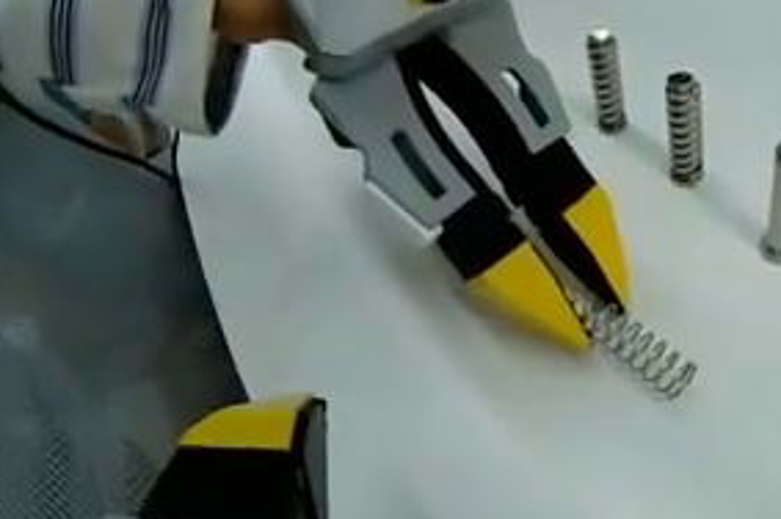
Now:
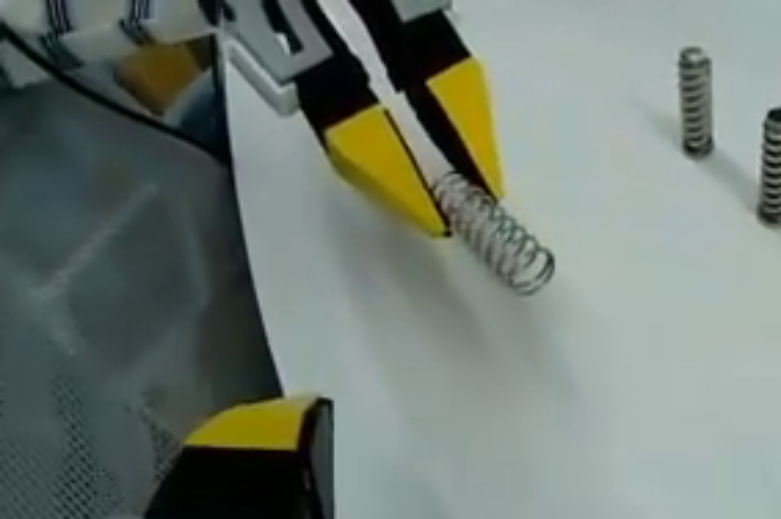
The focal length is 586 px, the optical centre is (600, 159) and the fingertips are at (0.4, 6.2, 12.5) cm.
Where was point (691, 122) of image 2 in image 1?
[603, 100]
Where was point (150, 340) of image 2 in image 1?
[116, 346]
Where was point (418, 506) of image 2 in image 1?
[403, 507]
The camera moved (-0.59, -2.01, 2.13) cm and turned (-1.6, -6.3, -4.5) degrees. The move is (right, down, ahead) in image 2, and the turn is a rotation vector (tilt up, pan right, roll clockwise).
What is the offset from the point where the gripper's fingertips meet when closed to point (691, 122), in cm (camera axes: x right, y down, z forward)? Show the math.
Same point in image 1: (603, 100)
Lens distortion: small
With the camera's turn undone = (603, 100) rotated by (1.6, 6.3, 4.5) degrees = (673, 86)
Disparity in y = 86 - 122 = -36 px
Pixels from centre = 86 - 159 = -73 px
Depth = (focal length * move down - pixels from centre * move ahead) / disparity = (586 * (-2.01) - (-73) * 2.13) / (-36) = (-1177.86 - (-155.49)) / (-36) = -1022.37 / (-36) = 28.4 cm
Right of the camera = (x - centre x) * depth / focal length = (691 - 600) * 28.4 / 586 = 4.4 cm
Down from the camera = (y - centre y) * depth / focal length = (122 - 159) * 28.4 / 586 = -1.8 cm
Offset = (right, down, depth) - fingertips = (4.4, -1.8, 28.4) - (0.4, 6.2, 12.5) = (4.0, -8.0, 15.9) cm
Between the fingers? no
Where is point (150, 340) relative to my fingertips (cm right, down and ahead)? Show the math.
Same point in image 1: (116, 346)
Lens distortion: too large to triangulate
Depth: about 22.0 cm
Right of the camera: about -22.6 cm
Down from the camera: about 9.1 cm
Offset = (right, down, depth) - fingertips = (-22.6, 9.1, 22.0) - (0.4, 6.2, 12.5) = (-23.0, 2.9, 9.5) cm
Between the fingers? no
